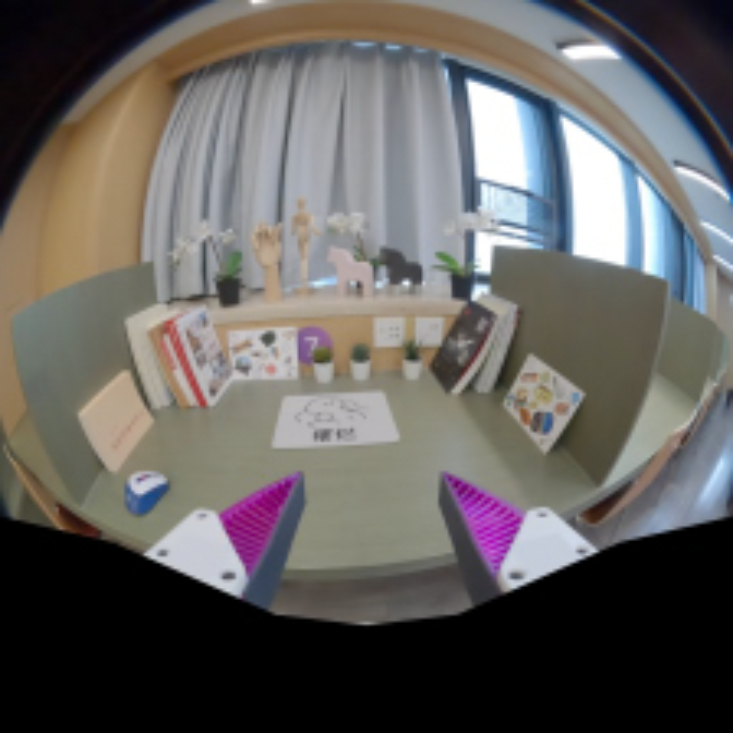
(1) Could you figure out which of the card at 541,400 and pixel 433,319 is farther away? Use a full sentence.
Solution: Depth comparison of the card at 541,400 and pixel 433,319: the farther is pixel 433,319.
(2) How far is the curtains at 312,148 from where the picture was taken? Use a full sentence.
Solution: Along the camera's viewing axis, the curtains at 312,148 is 89.2 cm out.
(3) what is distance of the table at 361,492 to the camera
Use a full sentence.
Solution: Measured from the camera, the table at 361,492 is 43.9 cm away.
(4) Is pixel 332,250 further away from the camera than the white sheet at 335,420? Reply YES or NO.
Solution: YES
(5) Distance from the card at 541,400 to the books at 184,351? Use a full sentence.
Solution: The actual distance between the books at 184,351 and the card at 541,400 is close to 83.3 cm.
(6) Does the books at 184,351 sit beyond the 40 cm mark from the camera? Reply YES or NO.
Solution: YES
